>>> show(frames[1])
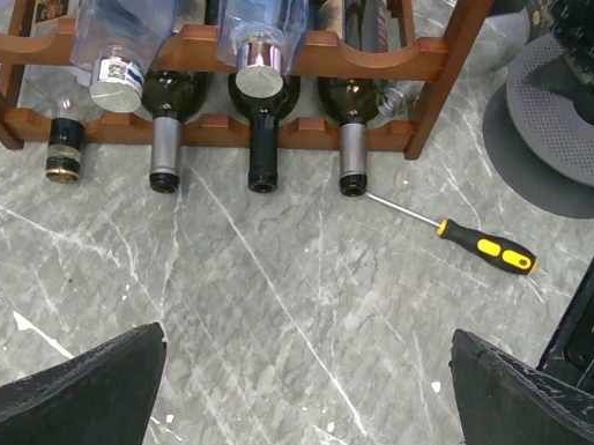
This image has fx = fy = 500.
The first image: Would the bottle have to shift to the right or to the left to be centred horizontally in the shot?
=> Right
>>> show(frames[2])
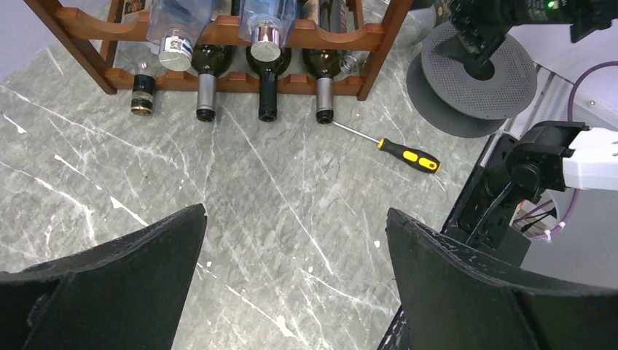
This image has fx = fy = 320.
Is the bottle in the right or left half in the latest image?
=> Left
